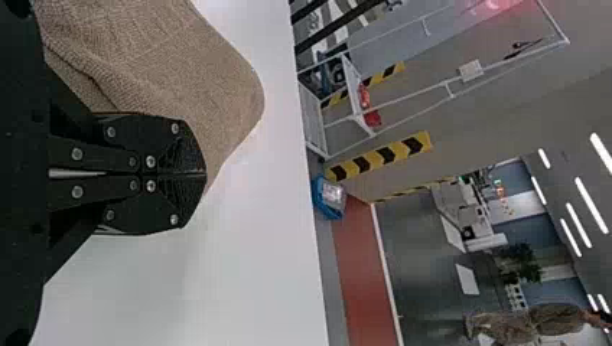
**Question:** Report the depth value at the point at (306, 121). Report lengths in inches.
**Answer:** 88.5 inches

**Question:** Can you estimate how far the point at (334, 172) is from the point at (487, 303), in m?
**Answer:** 7.186 meters

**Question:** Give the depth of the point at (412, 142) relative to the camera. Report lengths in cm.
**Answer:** 207.0 centimeters

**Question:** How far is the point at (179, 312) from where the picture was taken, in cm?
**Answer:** 23.2 centimeters

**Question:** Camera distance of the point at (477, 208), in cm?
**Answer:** 782.8 centimeters

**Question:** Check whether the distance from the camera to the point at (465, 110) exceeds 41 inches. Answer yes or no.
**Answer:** yes

